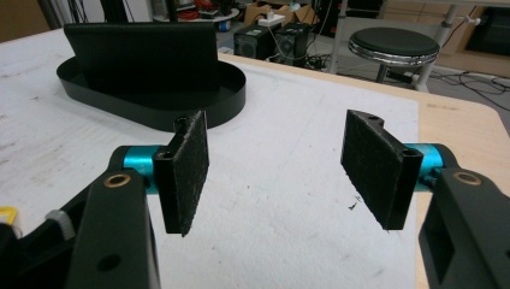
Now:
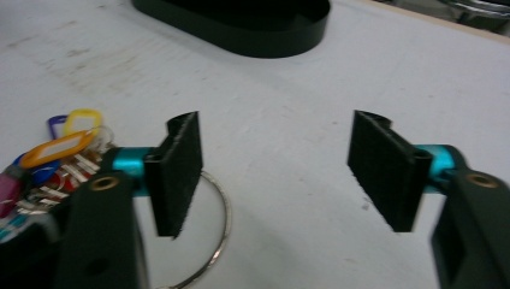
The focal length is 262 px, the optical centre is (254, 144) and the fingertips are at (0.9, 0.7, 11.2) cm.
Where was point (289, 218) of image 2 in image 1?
out of view
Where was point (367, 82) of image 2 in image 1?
[280, 143]
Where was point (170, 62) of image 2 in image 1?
[97, 146]
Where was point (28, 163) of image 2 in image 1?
out of view
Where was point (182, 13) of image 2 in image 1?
[110, 100]
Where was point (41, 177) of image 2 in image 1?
out of view
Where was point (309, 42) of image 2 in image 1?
[232, 112]
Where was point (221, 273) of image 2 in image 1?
out of view
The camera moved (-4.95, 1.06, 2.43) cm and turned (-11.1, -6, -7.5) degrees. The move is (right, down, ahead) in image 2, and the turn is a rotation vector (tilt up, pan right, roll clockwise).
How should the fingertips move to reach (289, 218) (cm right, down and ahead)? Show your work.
In image 1: out of view, so can't triangulate
Depth ≈ 16.3 cm
Right of the camera = (x − centre x) × depth ÷ focal length = (289 − 254) × 16.3 ÷ 262 = 2.2 cm
Down from the camera = (y − centre y) × depth ÷ focal length = (218 − 144) × 16.3 ÷ 262 = 4.6 cm
From the fingertips = (right, down, depth) − fingertips = (2.2, 4.6, 16.3) − (0.9, 0.7, 11.2) = (1.3, 3.9, 5.1) cm
Is that point where the fingertips would close? no
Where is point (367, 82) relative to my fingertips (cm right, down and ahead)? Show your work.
In image 1: (280, 143)
Lens distortion: small
Without the rotation = (280, 143) rotated by (11.1, 6, 7.5) degrees = (312, 97)
Disparity in x = 312 − 367 = -55 px
Pixels from centre = 312 − 254 = 58 px
Depth = (focal length × move right − pixels from centre × move ahead) ÷ disparity = (262 × (-4.95) − 58 × 2.43) ÷ (-55) = (-1296.9 − 140.94) ÷ (-55) = -1437.84 ÷ (-55) = 26.1 cm
Right of the camera = (x − centre x) × depth ÷ focal length = (367 − 254) × 26.1 ÷ 262 = 11.3 cm
Down from the camera = (y − centre y) × depth ÷ focal length = (82 − 144) × 26.1 ÷ 262 = -6.2 cm
From the fingertips = (right, down, depth) − fingertips = (11.3, -6.2, 26.1) − (0.9, 0.7, 11.2) = (10.4, -6.9, 14.9) cm
Is that point where the fingertips would close? no
